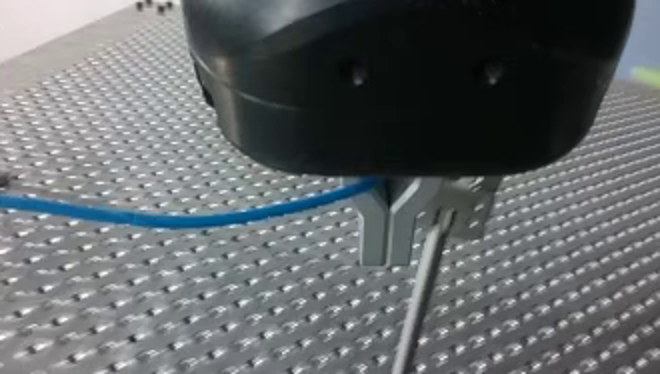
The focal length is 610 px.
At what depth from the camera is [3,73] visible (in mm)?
579

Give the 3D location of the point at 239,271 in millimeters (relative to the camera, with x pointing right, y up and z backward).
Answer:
(-54, -50, -361)

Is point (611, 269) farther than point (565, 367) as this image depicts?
Yes

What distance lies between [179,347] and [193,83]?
14.61 inches

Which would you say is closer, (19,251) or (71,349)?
(71,349)

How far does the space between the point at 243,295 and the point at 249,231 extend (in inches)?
2.58

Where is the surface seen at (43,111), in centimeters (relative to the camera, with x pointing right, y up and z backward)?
(-23.9, 6.3, -51.6)

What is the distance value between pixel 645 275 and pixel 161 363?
1.038 ft

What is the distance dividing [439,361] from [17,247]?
0.809ft

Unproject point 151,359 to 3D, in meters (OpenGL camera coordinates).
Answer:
(-0.086, -0.083, -0.292)

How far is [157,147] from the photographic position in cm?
48.4

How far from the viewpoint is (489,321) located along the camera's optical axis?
0.344 m

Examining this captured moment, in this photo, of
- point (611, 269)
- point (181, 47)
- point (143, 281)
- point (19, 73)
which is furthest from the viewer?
point (181, 47)

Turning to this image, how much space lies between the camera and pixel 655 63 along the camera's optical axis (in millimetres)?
975

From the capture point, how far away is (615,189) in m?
0.519

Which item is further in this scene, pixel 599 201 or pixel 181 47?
pixel 181 47

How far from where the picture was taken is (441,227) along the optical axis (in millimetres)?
222

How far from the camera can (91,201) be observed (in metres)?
0.404

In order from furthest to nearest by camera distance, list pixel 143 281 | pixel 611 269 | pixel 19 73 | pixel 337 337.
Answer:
pixel 19 73 → pixel 611 269 → pixel 143 281 → pixel 337 337

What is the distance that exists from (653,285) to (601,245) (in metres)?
0.048

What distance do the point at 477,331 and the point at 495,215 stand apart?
0.139 metres

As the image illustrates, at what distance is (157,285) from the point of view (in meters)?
0.337

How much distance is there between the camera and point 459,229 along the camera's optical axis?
0.728 ft
